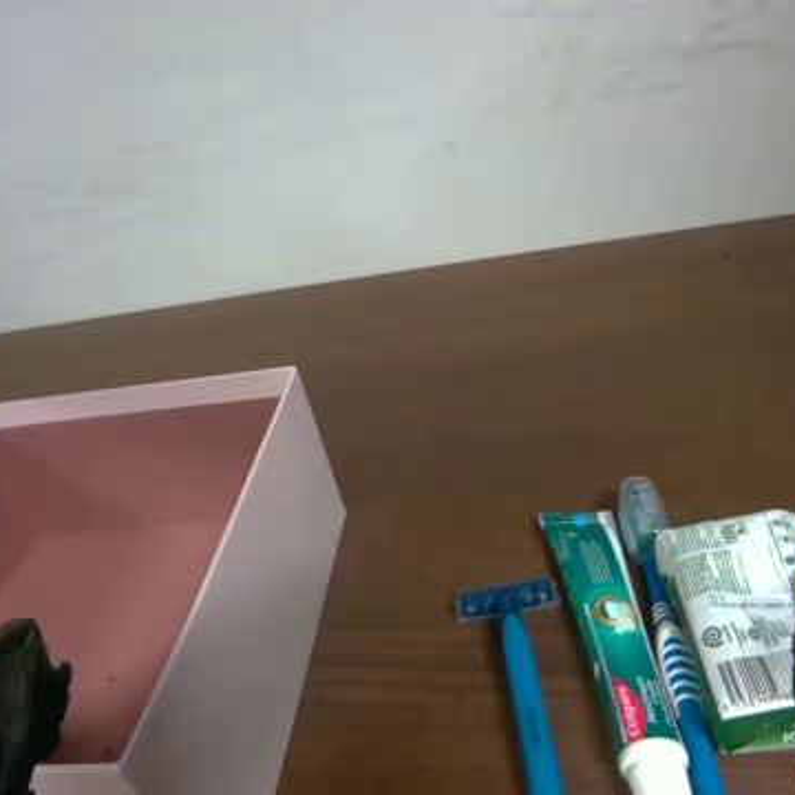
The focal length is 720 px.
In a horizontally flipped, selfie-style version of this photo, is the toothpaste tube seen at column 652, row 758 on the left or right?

left

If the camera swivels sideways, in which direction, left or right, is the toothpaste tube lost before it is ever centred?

left

